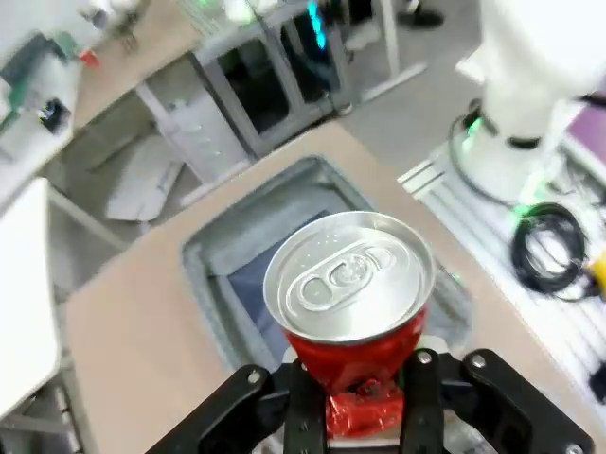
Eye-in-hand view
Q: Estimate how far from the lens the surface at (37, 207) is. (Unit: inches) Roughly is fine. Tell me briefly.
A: That's 28 inches.
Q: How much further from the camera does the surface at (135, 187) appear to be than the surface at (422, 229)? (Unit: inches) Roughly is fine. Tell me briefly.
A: My estimate is 57 inches.
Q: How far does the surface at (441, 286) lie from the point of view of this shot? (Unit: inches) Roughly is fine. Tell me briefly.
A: About 12 inches from the camera.
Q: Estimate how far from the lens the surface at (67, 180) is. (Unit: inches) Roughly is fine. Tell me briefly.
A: Somewhere near 89 inches.
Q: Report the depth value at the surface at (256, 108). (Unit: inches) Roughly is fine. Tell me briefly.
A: Roughly 63 inches.
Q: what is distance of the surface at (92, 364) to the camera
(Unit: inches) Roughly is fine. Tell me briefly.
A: 17 inches or so.
